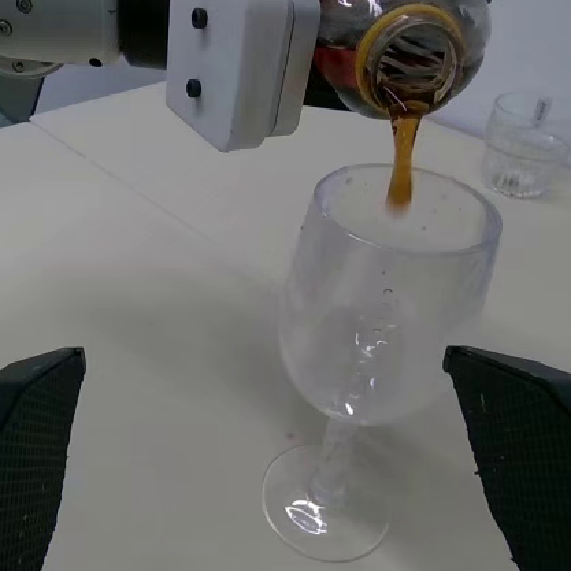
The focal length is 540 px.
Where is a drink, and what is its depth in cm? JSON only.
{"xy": [404, 149], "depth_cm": 17.5}
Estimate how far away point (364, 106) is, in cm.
16.8
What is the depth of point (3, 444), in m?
0.07
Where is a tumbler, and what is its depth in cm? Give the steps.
Position in the image: (529, 143)
Endpoints: (512, 198), (546, 95)
Size in the image = sqrt((546 - 512)^2 + (198 - 95)^2) = 108 px
Physical size ≈ 11.2 cm
Distance = focal length * physical size / size in the image = 540 * 11.2 / 108 = 56.0 cm
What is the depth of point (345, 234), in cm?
16.0
